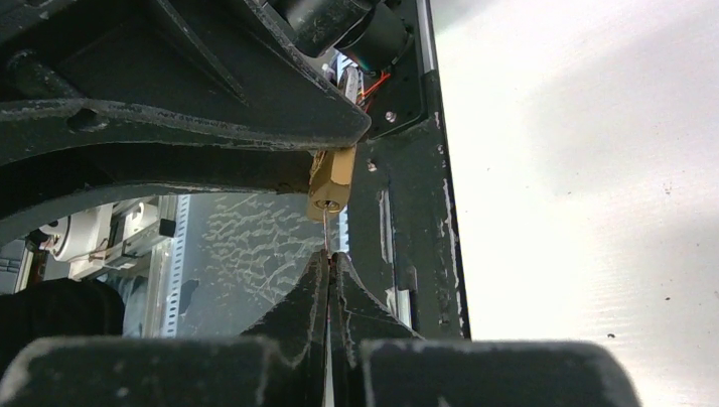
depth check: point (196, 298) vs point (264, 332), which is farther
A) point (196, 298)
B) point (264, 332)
A

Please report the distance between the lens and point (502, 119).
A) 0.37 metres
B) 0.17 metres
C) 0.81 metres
A

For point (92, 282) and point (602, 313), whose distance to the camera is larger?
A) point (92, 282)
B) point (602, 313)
A

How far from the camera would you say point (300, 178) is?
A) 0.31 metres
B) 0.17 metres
B

